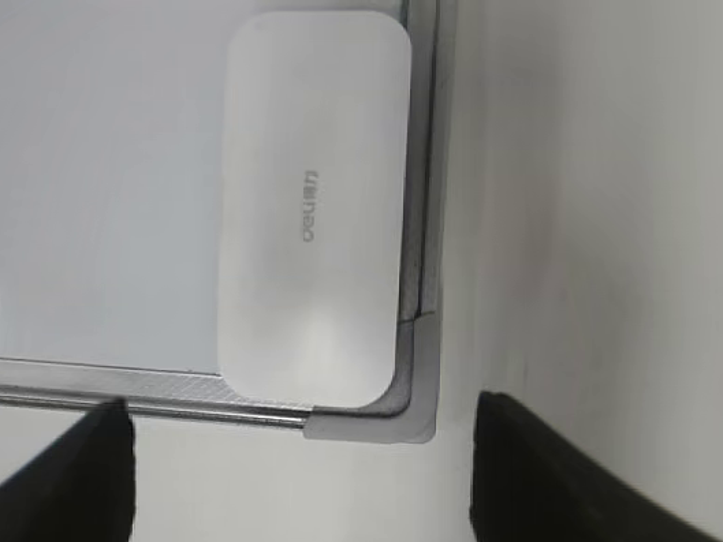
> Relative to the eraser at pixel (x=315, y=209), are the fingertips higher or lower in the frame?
lower
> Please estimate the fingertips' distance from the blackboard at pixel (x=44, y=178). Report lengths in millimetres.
approximately 192 mm
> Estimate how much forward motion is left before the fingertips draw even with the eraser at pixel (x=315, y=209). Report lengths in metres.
approximately 0.123 m
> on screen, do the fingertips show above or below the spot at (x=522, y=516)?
above
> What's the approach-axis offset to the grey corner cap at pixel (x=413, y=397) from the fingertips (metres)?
approximately 0.104 m
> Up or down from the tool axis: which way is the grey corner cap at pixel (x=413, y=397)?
down
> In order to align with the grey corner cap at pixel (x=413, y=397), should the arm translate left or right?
right
